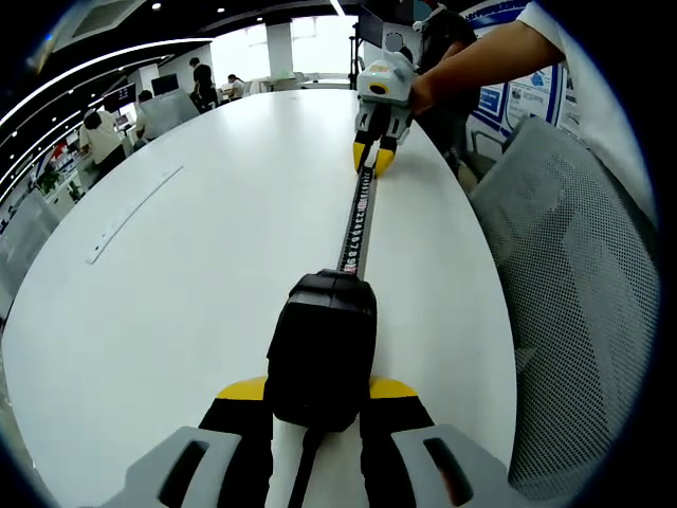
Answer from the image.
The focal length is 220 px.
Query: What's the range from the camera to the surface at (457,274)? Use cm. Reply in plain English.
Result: The surface at (457,274) is at a depth of 20.0 cm.
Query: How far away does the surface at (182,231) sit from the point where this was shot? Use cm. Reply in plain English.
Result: The estimated depth of the surface at (182,231) from the camera is 25.2 cm.
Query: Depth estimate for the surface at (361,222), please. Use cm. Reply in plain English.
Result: The range from the camera to the surface at (361,222) is 24.6 cm.
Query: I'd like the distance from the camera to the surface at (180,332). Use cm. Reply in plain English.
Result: The scene depth at the surface at (180,332) is 16.6 cm.
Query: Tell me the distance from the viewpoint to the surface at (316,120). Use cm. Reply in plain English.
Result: In camera coordinates, the surface at (316,120) has a depth of 54.2 cm.
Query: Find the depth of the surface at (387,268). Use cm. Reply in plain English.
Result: The surface at (387,268) appears at a camera distance of 20.7 cm.
